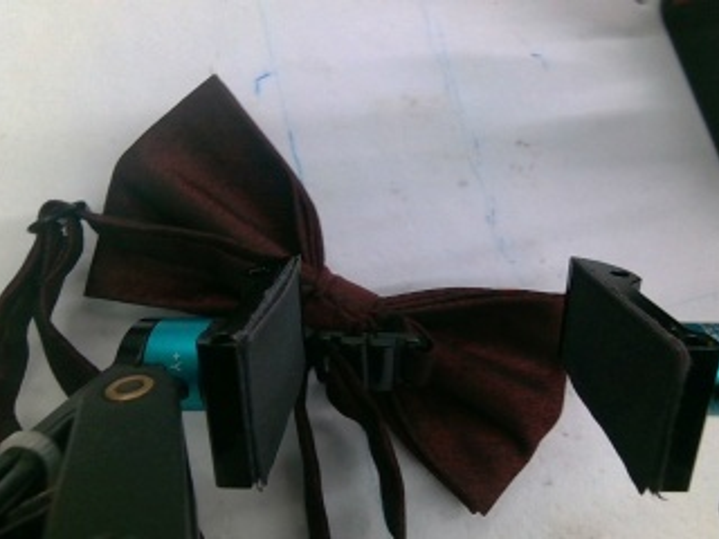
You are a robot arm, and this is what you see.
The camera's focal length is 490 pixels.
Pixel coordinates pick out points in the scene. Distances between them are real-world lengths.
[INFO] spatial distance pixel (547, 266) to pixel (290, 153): 83 mm.
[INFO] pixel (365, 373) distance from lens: 92 mm.
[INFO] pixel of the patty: Not visible.
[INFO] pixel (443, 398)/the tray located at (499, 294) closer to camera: Not in view.
